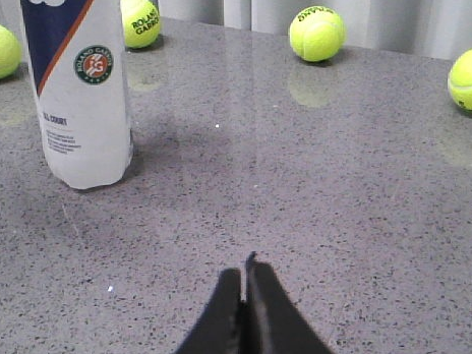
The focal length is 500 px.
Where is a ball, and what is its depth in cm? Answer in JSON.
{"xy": [316, 31], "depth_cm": 59.8}
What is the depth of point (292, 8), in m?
0.71
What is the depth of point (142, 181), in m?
0.44
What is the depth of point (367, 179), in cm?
43.4
